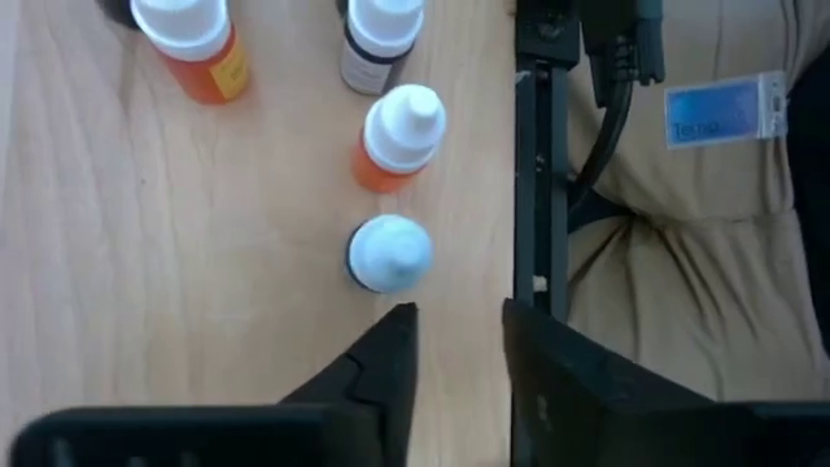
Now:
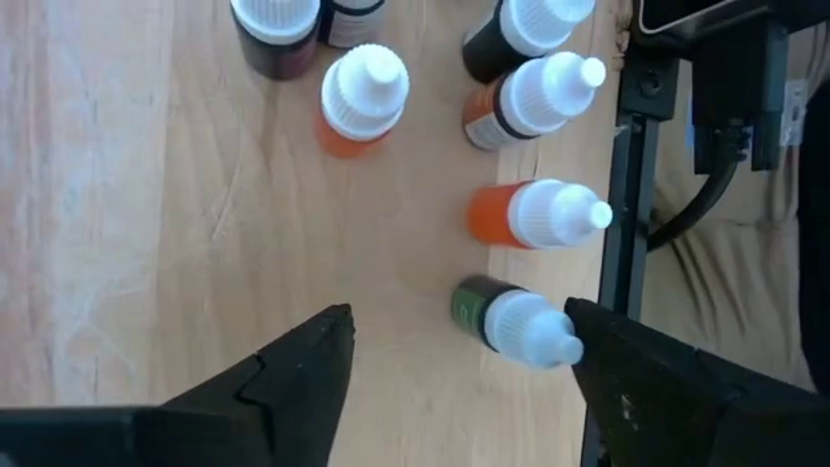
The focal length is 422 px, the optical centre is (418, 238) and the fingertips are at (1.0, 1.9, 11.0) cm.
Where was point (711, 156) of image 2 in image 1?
[604, 82]
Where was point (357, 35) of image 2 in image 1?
out of view
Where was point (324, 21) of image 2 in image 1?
out of view
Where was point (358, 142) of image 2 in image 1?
[190, 64]
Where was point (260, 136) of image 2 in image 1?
[117, 83]
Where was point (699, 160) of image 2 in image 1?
[598, 91]
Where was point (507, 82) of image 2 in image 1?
[349, 5]
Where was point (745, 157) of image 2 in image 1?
[635, 75]
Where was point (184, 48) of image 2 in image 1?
out of view
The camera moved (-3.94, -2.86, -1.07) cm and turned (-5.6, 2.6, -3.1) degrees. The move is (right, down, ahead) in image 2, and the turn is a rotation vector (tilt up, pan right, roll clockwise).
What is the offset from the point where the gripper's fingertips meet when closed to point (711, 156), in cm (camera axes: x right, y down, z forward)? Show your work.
Same point in image 1: (604, 82)
Lens distortion: small
Corrected for the turn = (604, 82) rotated by (5.6, -2.6, 3.1) degrees = (598, 47)
Shift in x = 598 − 711 = -113 px
Pixels from centre = 598 − 418 = 180 px
Depth = (focal length × move right − pixels from centre × move ahead) / shift = (422 × (-3.94) − 180 × (-1.07)) / (-113) = (-1662.68 − (-192.6)) / (-113) = -1470.08 / (-113) = 13.0 cm
Right of the camera ≈ 9.2 cm
Down from the camera ≈ -2.6 cm
Offset = (right, down, depth) − fingertips = (9.2, -2.6, 13.0) − (1.0, 1.9, 11.0) = (8.2, -4.5, 2.0) cm
Between the fingers? no
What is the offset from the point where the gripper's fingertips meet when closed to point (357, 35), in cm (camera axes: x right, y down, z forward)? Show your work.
Same point in image 1: out of view, so can't triangulate
Depth by eye ≈ 11.0 cm
Right of the camera = (x − centre x) × depth / focal length = (357 − 418) × 11.0 / 422 = -1.6 cm
Down from the camera = (y − centre y) × depth / focal length = (35 − 238) × 11.0 / 422 = -5.3 cm
Offset = (right, down, depth) − fingertips = (-1.6, -5.3, 11.0) − (1.0, 1.9, 11.0) = (-2.6, -7.2, 0.0) cm
Between the fingers? no
